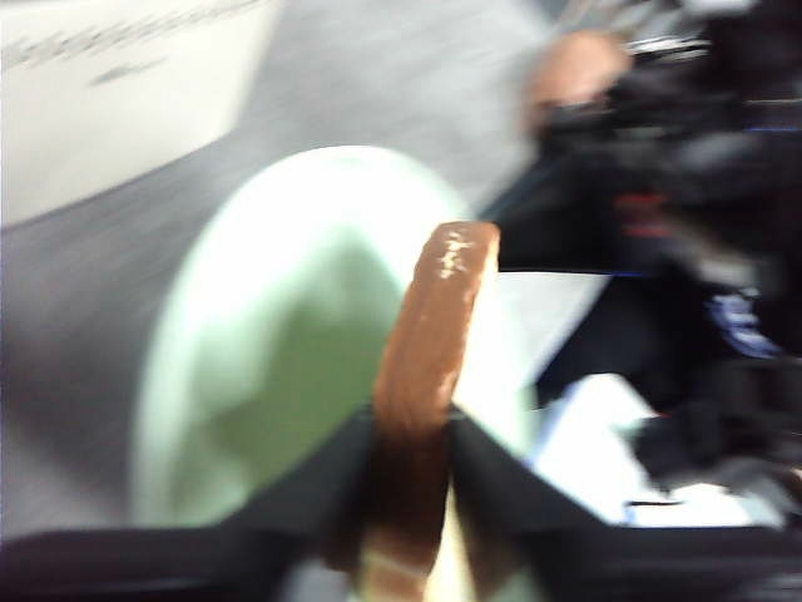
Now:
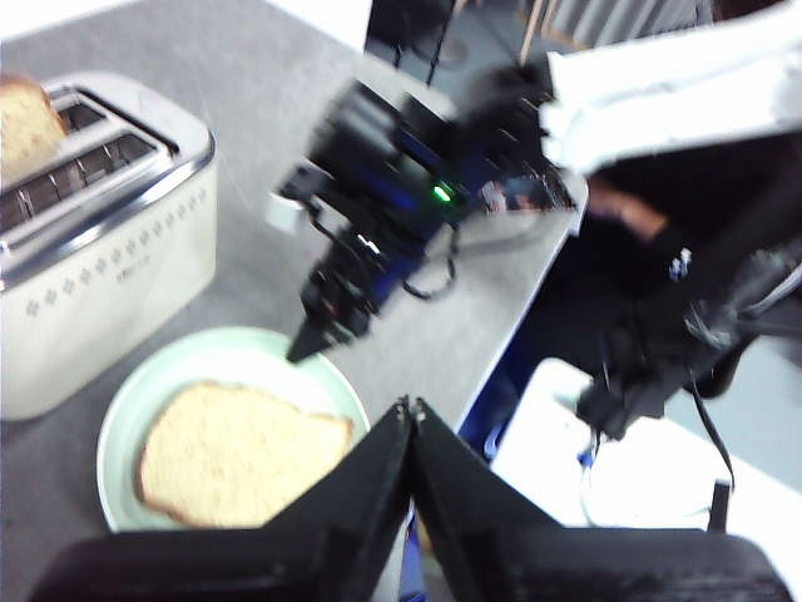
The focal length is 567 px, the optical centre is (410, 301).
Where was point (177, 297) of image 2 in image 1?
[182, 139]
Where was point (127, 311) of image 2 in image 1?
[109, 131]
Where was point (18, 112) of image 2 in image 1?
out of view
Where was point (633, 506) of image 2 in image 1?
hidden
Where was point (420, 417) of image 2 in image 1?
on the gripper
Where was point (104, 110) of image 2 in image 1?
out of view
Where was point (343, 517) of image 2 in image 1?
on the gripper
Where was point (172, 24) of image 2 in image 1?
out of view
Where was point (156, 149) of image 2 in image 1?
out of view
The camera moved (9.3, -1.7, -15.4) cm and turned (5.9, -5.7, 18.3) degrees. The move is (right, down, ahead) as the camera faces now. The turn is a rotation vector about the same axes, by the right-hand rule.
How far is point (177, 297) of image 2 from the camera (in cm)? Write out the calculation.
Match in image 1: (182, 139)
Lens distortion: small
Corrected for the turn = (182, 139) rotated by (-5.9, 5.7, -18.3) degrees = (220, 271)
Shift in x = 220 − 177 = 43 px
Pixels from centre = 220 − 410 = -190 px
Depth = (focal length × move right − pixels from centre × move ahead) / shift = (567 × 9.3 − (-190) × (-15.4)) / 43 = (5273.1 − 2926) / 43 = 2347.1 / 43 = 54.6 cm
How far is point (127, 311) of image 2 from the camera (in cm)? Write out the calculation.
Match in image 1: (109, 131)
Lens distortion: small
Corrected for the turn = (109, 131) rotated by (-5.9, 5.7, -18.3) degrees = (155, 286)
Shift in x = 155 − 127 = 28 px
Pixels from centre = 155 − 410 = -255 px
Depth = (focal length × move right − pixels from centre × move ahead) / shift = (567 × 9.3 − (-255) × (-15.4)) / 28 = (5273.1 − 3927) / 28 = 1346.1 / 28 = 48.1 cm
